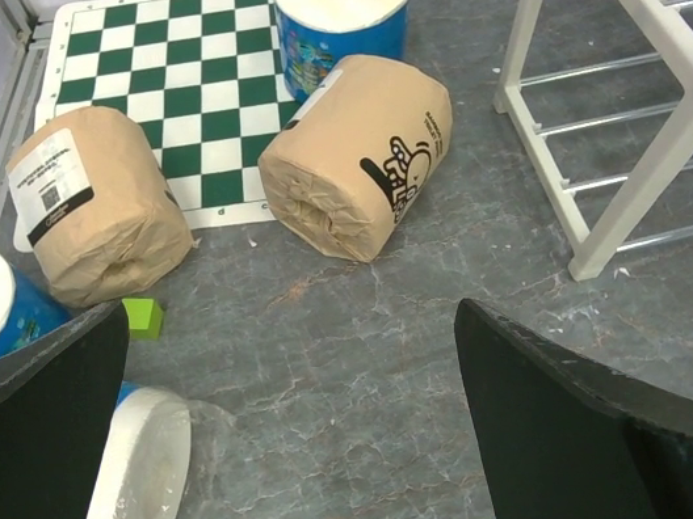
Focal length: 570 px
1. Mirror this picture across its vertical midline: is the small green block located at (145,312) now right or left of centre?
right
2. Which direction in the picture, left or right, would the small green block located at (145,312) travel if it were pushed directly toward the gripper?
right
